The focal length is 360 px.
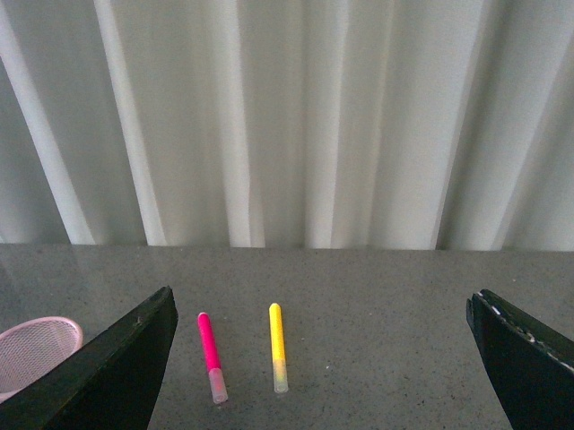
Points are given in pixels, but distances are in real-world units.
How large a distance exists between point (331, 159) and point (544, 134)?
0.326 metres

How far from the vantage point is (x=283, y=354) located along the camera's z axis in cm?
43.0

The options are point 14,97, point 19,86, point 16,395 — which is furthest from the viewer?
point 14,97

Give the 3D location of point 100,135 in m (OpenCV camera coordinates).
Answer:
(-0.315, -0.141, 0.598)

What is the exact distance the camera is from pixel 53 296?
536 millimetres

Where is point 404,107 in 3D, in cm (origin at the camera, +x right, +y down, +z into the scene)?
(17.9, -17.1, 54.1)

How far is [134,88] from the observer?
50.5 centimetres

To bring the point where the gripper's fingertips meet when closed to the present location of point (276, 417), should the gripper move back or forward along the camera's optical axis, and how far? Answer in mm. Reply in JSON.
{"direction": "forward", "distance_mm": 271}

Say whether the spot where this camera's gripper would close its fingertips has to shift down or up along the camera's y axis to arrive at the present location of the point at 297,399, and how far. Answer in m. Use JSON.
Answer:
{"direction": "down", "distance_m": 0.175}

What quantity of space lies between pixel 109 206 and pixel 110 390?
658 millimetres

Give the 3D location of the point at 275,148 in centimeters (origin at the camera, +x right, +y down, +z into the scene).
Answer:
(-1.9, -11.6, 58.3)

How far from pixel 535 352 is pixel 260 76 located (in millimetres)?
507

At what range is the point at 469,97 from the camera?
52.5 centimetres

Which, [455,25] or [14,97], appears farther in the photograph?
[14,97]

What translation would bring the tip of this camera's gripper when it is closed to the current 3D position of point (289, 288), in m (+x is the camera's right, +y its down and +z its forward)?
(-0.005, 0.084, 0.447)

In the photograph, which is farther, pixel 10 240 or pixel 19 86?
pixel 10 240

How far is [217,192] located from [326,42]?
30.5 cm

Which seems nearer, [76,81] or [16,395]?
[16,395]

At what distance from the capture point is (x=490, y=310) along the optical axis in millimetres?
89

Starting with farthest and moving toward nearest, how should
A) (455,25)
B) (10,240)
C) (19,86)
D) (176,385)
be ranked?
(10,240), (19,86), (455,25), (176,385)

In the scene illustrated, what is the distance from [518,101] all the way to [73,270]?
743 mm

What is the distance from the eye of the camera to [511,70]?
0.505 m

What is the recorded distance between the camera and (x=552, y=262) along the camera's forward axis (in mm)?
602

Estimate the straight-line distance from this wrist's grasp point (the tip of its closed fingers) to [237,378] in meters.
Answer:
0.357

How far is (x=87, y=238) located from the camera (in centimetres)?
65.3

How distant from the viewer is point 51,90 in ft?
1.722

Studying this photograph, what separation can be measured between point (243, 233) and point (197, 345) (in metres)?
0.236
